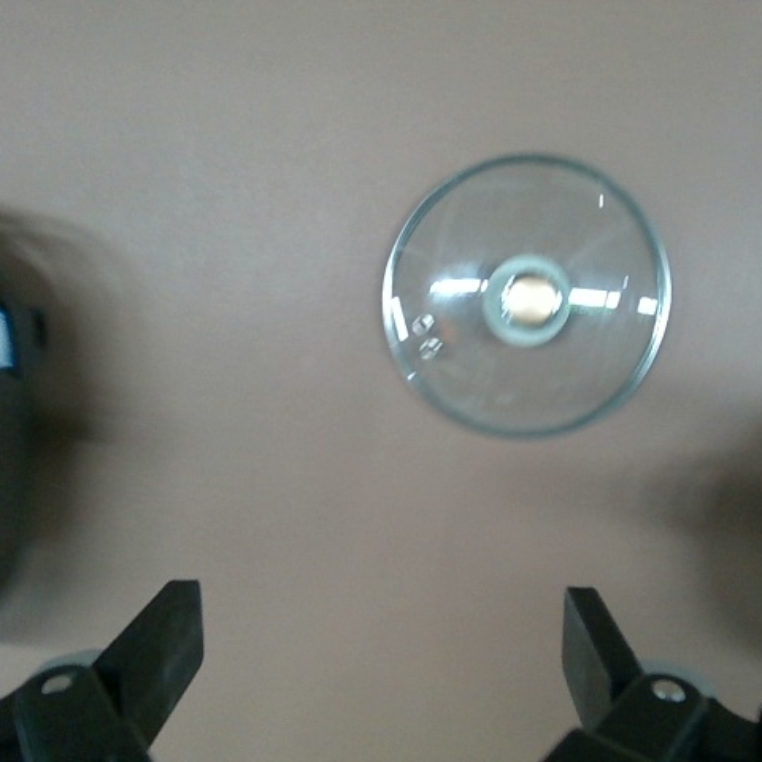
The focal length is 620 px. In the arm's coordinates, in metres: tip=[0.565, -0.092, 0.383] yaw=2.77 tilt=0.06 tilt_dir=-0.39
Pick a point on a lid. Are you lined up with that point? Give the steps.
Lid: pixel (529, 284)
Going straight down, the gripper lands at: (437, 420)
Error right in the image ≈ 0.080 m
Error up in the image ≈ 0.116 m
Image right, in the arm's axes = (cos(yaw), sin(yaw)) = (cos(2.77), sin(2.77)) = (-0.932, 0.363)
Image up, in the arm's axes = (-sin(yaw), cos(yaw)) = (-0.363, -0.932)
Move = error right · image right + error up · image up = 0.080 · (-0.932, 0.363) + 0.116 · (-0.363, -0.932) = (-0.117, -0.079) m
Goal = tip + move = (0.565, -0.092) + (-0.117, -0.079) = (0.448, -0.171) m
Distance to move = √((-0.117)² + (-0.079)²) = 0.141 m
Lined up (within 0.02 m)? 0.141 ≥ 0.02, so no
